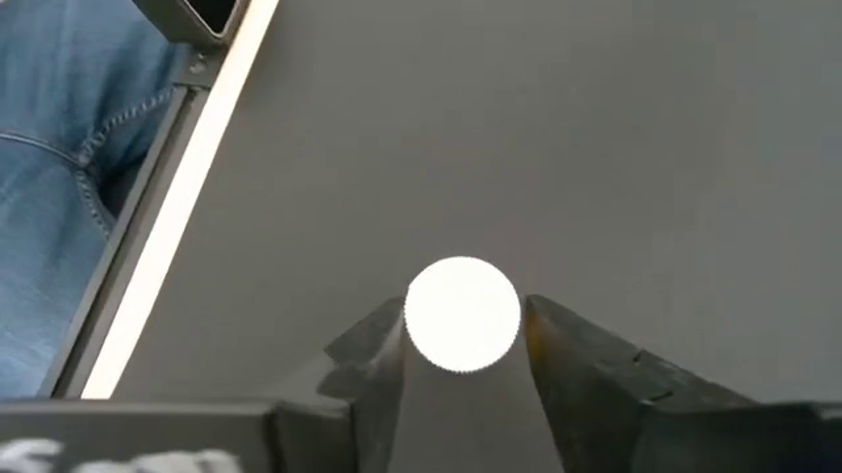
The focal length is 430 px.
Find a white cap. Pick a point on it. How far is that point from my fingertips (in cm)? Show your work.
Where the fingertips would meet: pixel (464, 311), depth ≈ 10.9 cm
White cap: pixel (463, 302), depth ≈ 10.2 cm
Forward = object depth − fingertip depth = 10.2 − 10.9 = -0.7 cm
Right of the fingertips ≈ -0.1 cm
Down from the fingertips ≈ -0.3 cm
Straight-line distance = √(forward² + right² + down²) = √((-0.7)² + (-0.1)² + (-0.3)²) = 0.8 cm
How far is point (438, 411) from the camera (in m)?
0.150
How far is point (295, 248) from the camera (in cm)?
17.6
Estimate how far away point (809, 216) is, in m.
0.156
